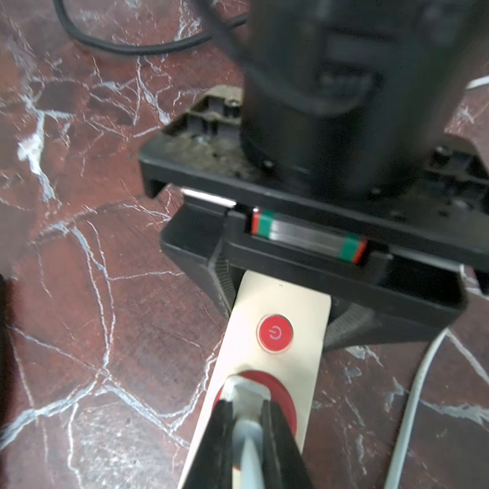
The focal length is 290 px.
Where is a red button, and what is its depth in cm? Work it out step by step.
Pixel: (274, 327)
Edges: (258, 333), (292, 333)
Size in pixels = 292 - 258 = 34 px
Real size: about 1.6 cm
Distance from the camera = focal length * real size / size in pixels = 290 * 1.6 / 34 = 13.6 cm
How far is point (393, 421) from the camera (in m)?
0.14
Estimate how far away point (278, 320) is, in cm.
13.7
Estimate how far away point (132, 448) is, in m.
0.15
